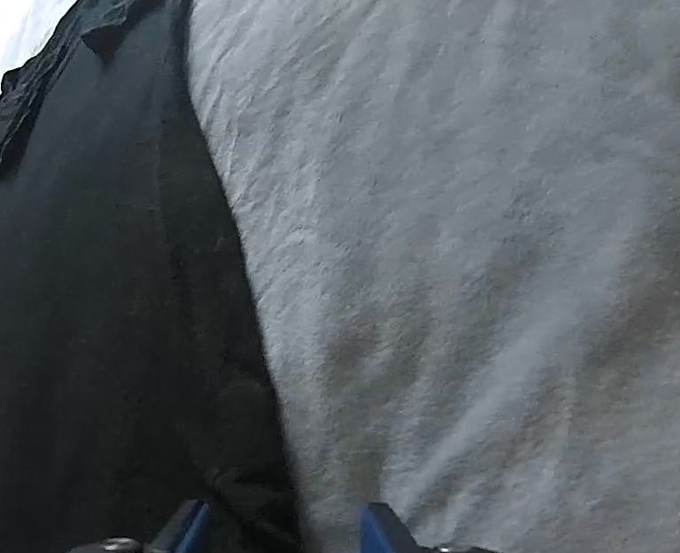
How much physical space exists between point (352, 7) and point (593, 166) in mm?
133

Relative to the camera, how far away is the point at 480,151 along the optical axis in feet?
0.558

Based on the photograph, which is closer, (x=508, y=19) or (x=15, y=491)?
(x=508, y=19)

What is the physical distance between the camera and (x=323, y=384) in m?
0.175

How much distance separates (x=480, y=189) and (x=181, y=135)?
15.6cm

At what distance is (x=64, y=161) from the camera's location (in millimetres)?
389

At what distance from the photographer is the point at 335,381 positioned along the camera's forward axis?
0.173 metres

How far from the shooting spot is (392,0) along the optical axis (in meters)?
0.223

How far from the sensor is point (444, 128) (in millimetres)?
181

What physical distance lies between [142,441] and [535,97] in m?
0.170

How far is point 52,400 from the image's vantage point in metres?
0.278

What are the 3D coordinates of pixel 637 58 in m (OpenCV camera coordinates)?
(0.074, -0.055, 0.145)

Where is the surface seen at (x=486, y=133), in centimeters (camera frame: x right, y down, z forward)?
(3.9, -3.9, 17.1)

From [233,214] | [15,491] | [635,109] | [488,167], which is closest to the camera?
[635,109]

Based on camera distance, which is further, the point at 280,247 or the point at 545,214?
the point at 280,247

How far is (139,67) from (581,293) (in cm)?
30.6

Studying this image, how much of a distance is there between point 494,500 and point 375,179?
102 millimetres

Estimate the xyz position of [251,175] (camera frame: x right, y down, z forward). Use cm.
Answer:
(-3.2, -3.7, 23.8)

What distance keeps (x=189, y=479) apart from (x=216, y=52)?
200 millimetres

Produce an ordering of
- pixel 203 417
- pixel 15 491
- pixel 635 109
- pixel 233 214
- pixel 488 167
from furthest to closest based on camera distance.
pixel 15 491, pixel 233 214, pixel 203 417, pixel 488 167, pixel 635 109

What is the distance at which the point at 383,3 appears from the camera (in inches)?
8.91

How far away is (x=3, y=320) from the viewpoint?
35.8 centimetres

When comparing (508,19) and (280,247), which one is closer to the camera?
(508,19)
